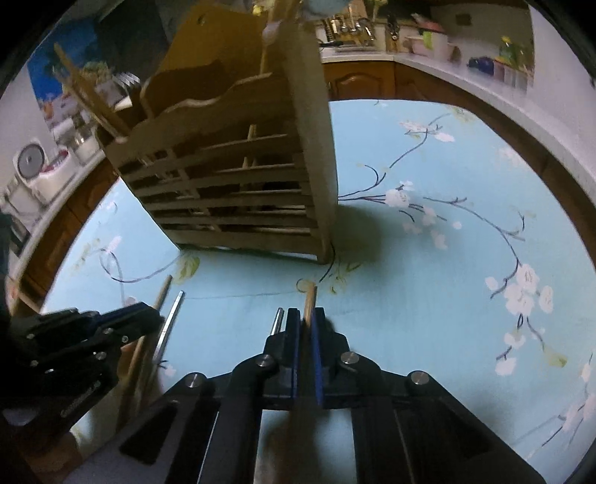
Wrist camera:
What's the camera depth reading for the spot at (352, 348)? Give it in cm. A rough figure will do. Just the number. 11
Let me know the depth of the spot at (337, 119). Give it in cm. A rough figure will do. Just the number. 29
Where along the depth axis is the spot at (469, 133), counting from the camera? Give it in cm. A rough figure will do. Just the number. 23
